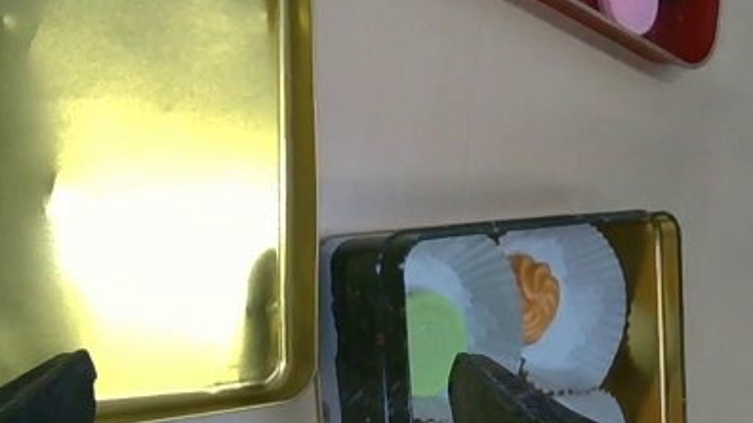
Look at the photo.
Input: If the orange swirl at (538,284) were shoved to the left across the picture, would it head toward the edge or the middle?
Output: The middle.
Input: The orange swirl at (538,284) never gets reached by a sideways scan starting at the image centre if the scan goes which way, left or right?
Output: Left.
